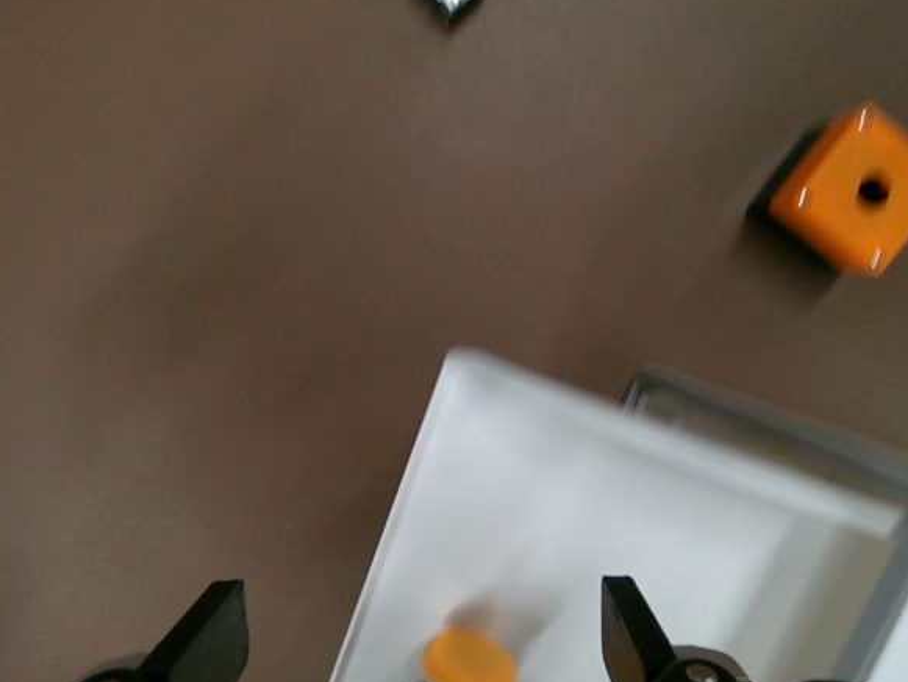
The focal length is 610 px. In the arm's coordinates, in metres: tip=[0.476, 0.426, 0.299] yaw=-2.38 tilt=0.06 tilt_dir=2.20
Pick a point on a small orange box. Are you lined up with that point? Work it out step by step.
Small orange box: at (865, 185)
Spot straight below the gripper: (437, 482)
Error right in the picture ≈ 0.275 m
Error up in the picture ≈ 0.134 m
Picture right, in the arm's axes = (cos(yaw), sin(yaw)) = (cos(-2.38), sin(-2.38)) = (-0.724, -0.690)
Picture up, in the arm's axes = (-sin(yaw), cos(yaw)) = (0.690, -0.724)
Move = error right · picture right + error up · picture up = 0.275 · (-0.724, -0.690) + 0.134 · (0.690, -0.724) = (-0.107, -0.287) m
Goal = tip + move = (0.476, 0.426) + (-0.107, -0.287) = (0.369, 0.139) m
Distance to move = √((-0.107)² + (-0.287)²) = 0.306 m
Lined up (within 0.02 m)? 0.306 ≥ 0.02, so no
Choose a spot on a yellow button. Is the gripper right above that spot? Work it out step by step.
Yellow button: at (469, 670)
Spot straight below the gripper: (437, 482)
Error right in the picture ≈ 0.012 m
Error up in the picture ≈ -0.070 m
Picture right, in the arm's axes = (cos(yaw), sin(yaw)) = (cos(-2.38), sin(-2.38)) = (-0.724, -0.690)
Picture up, in the arm's axes = (-sin(yaw), cos(yaw)) = (0.690, -0.724)
Move = error right · picture right + error up · picture up = 0.012 · (-0.724, -0.690) + (-0.070) · (0.690, -0.724) = (-0.057, 0.042) m
Goal = tip + move = (0.476, 0.426) + (-0.057, 0.042) = (0.419, 0.468) m
Distance to move = √((-0.057)² + 0.042²) = 0.071 m
Lined up (within 0.02 m)? 0.071 ≥ 0.02, so no
